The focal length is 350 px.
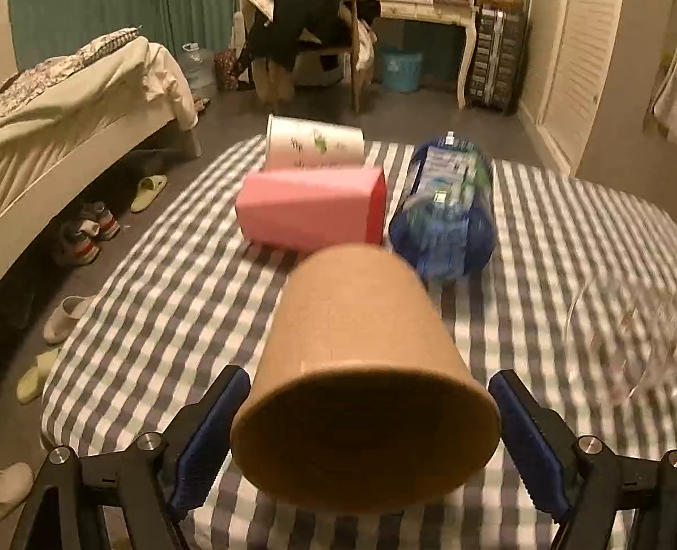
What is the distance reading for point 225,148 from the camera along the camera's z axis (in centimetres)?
159.6

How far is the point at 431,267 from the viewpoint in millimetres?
210

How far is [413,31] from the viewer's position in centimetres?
202.0

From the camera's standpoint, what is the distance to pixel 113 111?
0.96m

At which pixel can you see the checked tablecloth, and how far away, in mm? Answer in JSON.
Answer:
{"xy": [569, 237], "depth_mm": 268}

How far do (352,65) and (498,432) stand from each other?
1.92 meters

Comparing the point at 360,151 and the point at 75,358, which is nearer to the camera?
the point at 75,358

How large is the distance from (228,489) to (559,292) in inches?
9.80

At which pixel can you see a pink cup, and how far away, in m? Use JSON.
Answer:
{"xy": [314, 214], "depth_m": 0.217}

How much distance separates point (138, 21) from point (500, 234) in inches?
142.46

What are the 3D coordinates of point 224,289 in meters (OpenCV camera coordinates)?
(-0.078, 0.010, 0.229)

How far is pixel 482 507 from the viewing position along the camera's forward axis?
5.00 inches

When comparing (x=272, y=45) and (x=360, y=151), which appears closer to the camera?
(x=360, y=151)

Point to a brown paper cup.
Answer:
(365,378)

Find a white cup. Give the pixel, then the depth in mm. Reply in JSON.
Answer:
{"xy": [314, 143], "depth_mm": 270}

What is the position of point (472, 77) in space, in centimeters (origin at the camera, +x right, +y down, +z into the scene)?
(82.9, -126.8, 185.7)

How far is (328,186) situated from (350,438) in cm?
14.6

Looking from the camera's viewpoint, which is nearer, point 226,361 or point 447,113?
point 226,361

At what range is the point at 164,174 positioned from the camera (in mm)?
1447

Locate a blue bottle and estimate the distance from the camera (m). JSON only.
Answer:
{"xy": [445, 208], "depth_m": 0.186}

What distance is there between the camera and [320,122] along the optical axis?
1.78 meters

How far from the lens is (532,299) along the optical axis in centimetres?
21.8
